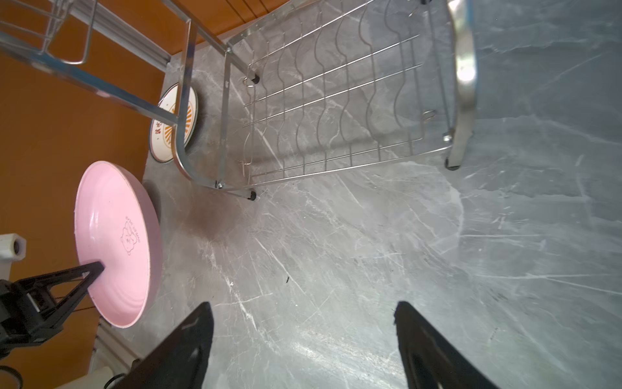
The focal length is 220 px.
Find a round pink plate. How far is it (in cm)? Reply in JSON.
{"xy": [115, 219], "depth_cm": 30.8}
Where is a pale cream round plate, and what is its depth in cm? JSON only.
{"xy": [160, 134], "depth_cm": 58.5}
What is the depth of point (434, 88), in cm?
28.3
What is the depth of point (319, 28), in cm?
38.9
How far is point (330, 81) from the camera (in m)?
0.362
